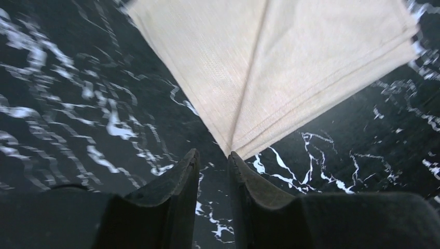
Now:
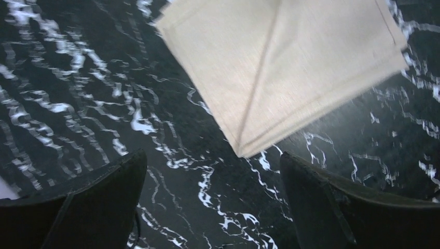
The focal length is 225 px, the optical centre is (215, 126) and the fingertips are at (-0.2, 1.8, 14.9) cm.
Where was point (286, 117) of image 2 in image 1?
[282, 116]
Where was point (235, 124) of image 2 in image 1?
[226, 125]
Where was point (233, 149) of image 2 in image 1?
[224, 152]
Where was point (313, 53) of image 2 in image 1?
[312, 42]
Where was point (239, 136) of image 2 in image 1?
[230, 139]
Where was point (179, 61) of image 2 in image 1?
[159, 54]
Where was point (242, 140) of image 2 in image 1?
[234, 143]
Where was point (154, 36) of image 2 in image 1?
[127, 25]
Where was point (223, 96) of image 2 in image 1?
[211, 94]
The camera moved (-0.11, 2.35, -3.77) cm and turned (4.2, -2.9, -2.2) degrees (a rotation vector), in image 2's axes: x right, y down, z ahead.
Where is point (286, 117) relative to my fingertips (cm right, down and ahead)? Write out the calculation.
In image 1: (282, 116)
Lens distortion: small
Corrected for the turn = (282, 116) rotated by (-4.2, 2.9, 2.2) degrees = (295, 135)
Parallax in y = 135 − 117 = 18 px
Pixels from centre = 135 − 126 = 9 px
Depth = (focal length × move down − pixels from centre × move ahead) / parallax = (225 × 2.35 − 9 × (-3.77)) / 18 = (528.75 − (-33.93)) / 18 = 562.68 / 18 = 31.3 cm
Right of the camera = (x − centre x) × depth / focal length = (286 − 215) × 31.3 / 225 = 9.9 cm
Down from the camera = (y − centre y) × depth / focal length = (117 − 126) × 31.3 / 225 = -1.3 cm
Offset = (right, down, depth) − fingertips = (9.9, -1.3, 31.3) − (-0.2, 1.8, 14.9) = (10.1, -3.1, 16.4) cm
Between the fingers? no
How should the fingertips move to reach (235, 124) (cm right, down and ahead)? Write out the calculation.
In image 1: (226, 125)
Lens distortion: small
Corrected for the turn = (226, 125) rotated by (-4.2, 2.9, 2.2) degrees = (237, 142)
Parallax in y = 142 − 124 = 18 px
Pixels from centre = 142 − 126 = 16 px
Depth = (focal length × move down − pixels from centre × move ahead) / parallax = (225 × 2.35 − 16 × (-3.77)) / 18 = (528.75 − (-60.32)) / 18 = 589.07 / 18 = 32.7 cm
Right of the camera = (x − centre x) × depth / focal length = (235 − 215) × 32.7 / 225 = 2.9 cm
Down from the camera = (y − centre y) × depth / focal length = (124 − 126) × 32.7 / 225 = -0.3 cm
Offset = (right, down, depth) − fingertips = (2.9, -0.3, 32.7) − (-0.2, 1.8, 14.9) = (3.1, -2.1, 17.8) cm
Between the fingers? no
